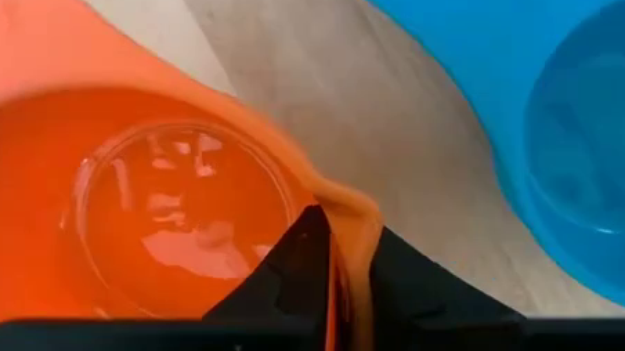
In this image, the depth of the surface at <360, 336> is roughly 82 millimeters.
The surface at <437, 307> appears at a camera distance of 62 millimeters.
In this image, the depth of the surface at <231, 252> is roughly 146 millimeters.
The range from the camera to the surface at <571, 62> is 122 millimeters.
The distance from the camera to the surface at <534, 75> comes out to 95 millimeters.
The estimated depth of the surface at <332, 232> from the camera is 92 millimeters.
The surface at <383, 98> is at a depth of 137 millimeters.
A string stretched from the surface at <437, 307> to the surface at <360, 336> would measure 24 millimeters.
